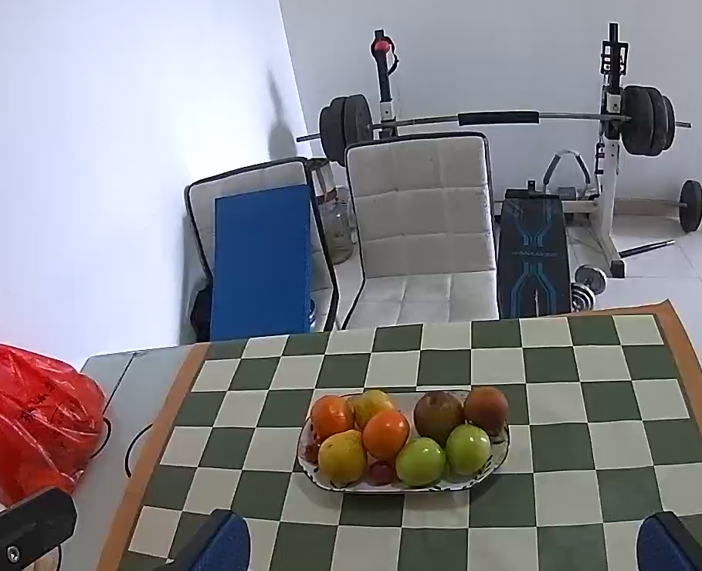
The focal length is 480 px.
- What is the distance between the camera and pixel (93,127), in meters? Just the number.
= 1.007
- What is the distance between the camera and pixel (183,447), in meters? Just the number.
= 0.689
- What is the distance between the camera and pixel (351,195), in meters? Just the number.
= 1.361
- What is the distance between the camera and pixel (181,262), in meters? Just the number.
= 1.398
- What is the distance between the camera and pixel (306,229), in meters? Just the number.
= 1.307
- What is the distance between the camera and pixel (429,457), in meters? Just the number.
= 0.513
